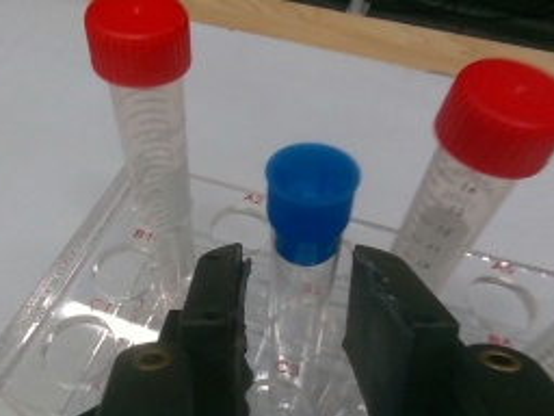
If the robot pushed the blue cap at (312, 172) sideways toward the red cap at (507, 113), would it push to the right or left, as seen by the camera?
right

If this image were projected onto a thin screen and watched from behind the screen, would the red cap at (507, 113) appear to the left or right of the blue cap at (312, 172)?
left

